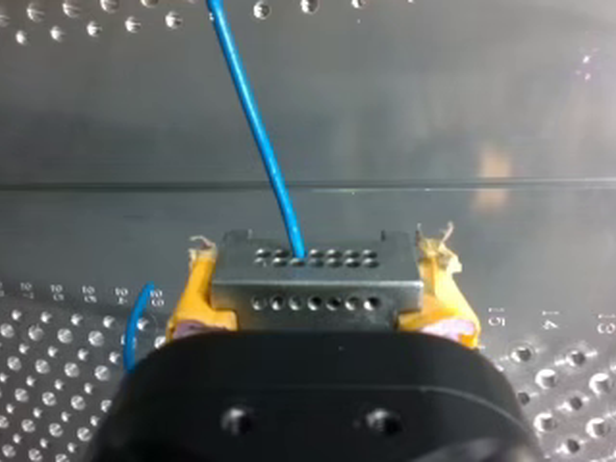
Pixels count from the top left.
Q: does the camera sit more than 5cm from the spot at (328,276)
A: Yes.
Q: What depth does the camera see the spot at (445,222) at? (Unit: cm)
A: 23.0
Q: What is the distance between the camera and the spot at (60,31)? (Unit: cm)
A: 26.2
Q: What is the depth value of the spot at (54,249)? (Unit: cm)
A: 29.7
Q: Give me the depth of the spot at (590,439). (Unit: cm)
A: 23.4
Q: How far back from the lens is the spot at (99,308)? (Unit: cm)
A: 29.8
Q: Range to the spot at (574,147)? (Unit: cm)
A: 20.8
